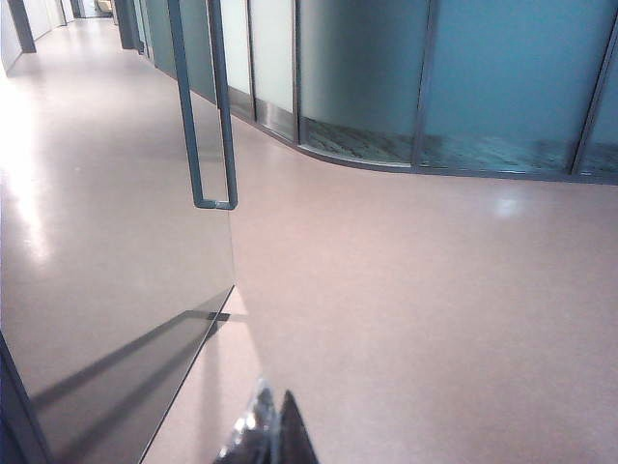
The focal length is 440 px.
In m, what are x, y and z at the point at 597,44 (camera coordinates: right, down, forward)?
(1.544, -1.038, 2.419)

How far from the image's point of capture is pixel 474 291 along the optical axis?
1.720m

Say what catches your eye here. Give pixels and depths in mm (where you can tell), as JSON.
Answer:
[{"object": "glass door", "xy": [116, 289]}, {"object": "pinkish corridor floor", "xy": [416, 289], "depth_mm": 1736}, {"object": "tall metal pull handle", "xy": [224, 116]}]

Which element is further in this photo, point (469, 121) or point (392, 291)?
point (469, 121)

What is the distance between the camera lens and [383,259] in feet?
6.341

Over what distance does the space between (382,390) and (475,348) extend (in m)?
0.369

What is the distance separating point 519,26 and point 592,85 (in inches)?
21.98

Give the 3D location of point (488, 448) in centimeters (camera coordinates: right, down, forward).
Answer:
(42.4, 53.3, 109.4)

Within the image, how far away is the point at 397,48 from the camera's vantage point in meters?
2.584

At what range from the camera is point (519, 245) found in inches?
80.82

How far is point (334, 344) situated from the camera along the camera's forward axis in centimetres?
144.7

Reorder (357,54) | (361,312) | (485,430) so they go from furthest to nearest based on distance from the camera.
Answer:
(357,54) → (361,312) → (485,430)

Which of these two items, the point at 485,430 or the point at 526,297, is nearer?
the point at 485,430

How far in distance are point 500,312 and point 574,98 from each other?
5.506 ft

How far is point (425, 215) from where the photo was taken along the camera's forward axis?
7.688 feet

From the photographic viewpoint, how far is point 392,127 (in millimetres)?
2828

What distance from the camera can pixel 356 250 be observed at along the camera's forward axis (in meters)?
1.999

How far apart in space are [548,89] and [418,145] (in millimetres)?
793
